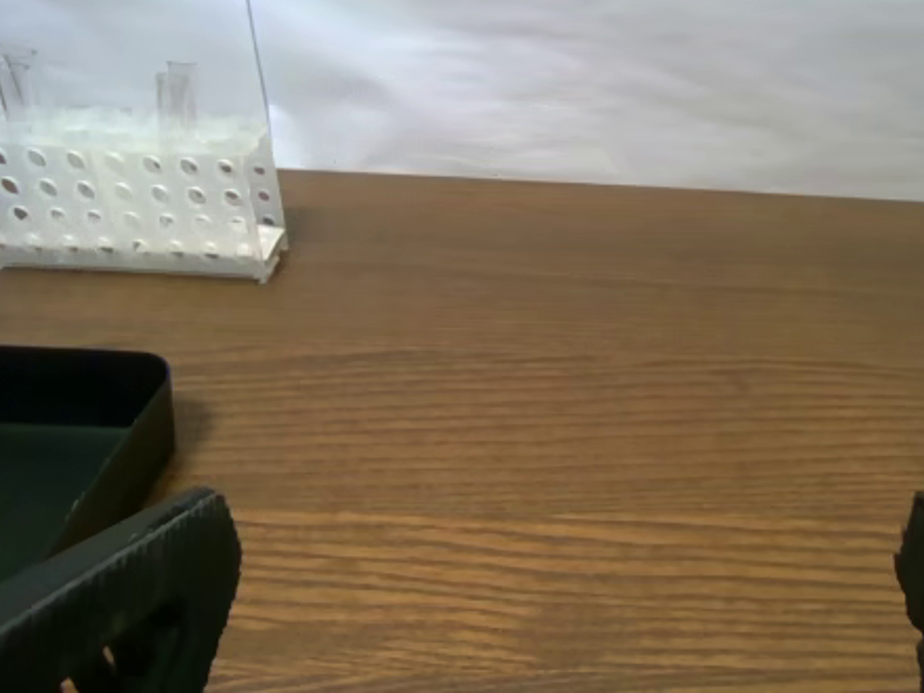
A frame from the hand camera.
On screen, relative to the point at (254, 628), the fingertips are higher.
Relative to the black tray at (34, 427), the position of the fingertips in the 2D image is lower.
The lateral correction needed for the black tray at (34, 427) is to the left.
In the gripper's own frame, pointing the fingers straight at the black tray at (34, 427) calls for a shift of 26.4 cm left and 13.0 cm down.
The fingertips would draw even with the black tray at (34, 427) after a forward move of 19.1 cm.
